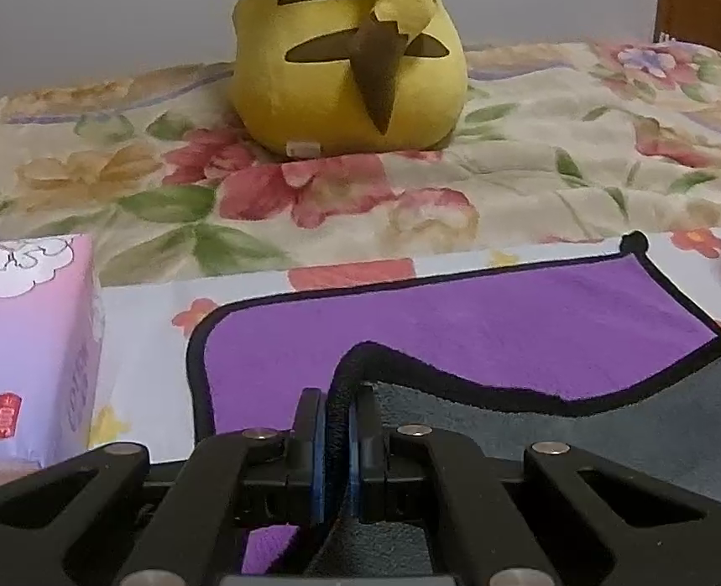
the point at 79,102 camera depth: 69.6 cm
sensor-to-floral bedspread at 545,147 distance: 60.2 cm
range offset the point at 21,285 behind the tissue box at 1,348: 3.5 cm
